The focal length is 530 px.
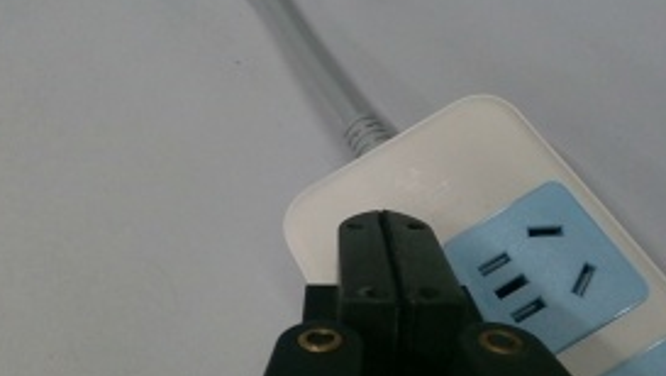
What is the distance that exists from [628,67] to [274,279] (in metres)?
0.130

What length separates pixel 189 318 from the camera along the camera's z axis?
16.4cm

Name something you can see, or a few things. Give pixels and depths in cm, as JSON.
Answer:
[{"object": "strip", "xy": [420, 184], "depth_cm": 13.8}]

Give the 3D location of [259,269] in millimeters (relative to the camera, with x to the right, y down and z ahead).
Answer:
(-23, 26, 166)

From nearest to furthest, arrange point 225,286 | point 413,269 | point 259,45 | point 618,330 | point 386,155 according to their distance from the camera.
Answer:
point 413,269 → point 618,330 → point 386,155 → point 225,286 → point 259,45

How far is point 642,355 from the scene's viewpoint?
4.35 inches

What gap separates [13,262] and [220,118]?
9.1cm

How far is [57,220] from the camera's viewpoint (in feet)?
0.627

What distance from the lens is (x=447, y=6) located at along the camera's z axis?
0.641 feet

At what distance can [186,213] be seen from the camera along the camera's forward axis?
0.593 ft

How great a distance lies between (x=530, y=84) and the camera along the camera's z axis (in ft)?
0.573

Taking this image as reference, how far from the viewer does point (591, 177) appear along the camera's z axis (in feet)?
0.519

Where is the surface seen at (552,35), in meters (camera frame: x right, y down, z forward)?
(0.074, -0.051, 0.181)

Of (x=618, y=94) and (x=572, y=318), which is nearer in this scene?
(x=572, y=318)

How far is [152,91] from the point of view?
20.7cm

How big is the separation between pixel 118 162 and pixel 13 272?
5.4 cm

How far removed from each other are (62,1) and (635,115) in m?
0.237

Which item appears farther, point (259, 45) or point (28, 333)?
point (259, 45)
